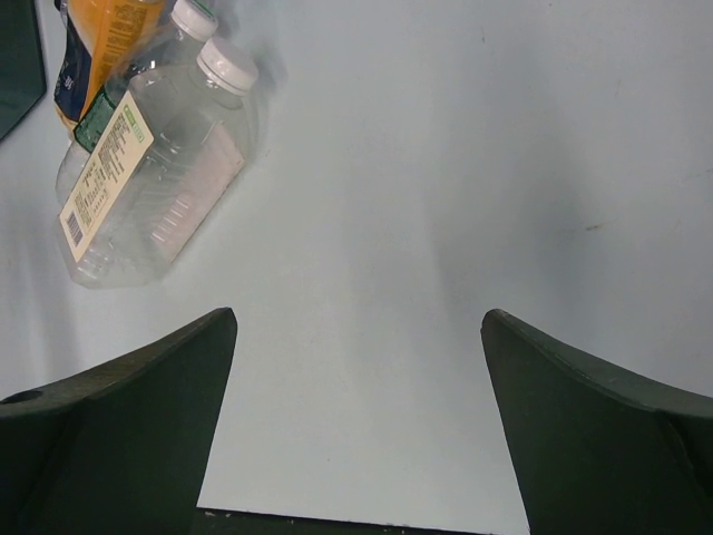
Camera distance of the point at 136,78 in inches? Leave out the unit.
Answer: 12.0
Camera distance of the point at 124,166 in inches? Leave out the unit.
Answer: 12.2
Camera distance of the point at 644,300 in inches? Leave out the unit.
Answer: 8.4
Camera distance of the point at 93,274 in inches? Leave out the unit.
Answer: 14.1
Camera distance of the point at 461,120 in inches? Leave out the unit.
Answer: 10.2
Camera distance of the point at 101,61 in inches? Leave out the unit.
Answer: 14.0
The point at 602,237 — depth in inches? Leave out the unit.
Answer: 8.8
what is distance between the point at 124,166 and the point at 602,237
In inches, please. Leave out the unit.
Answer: 12.3
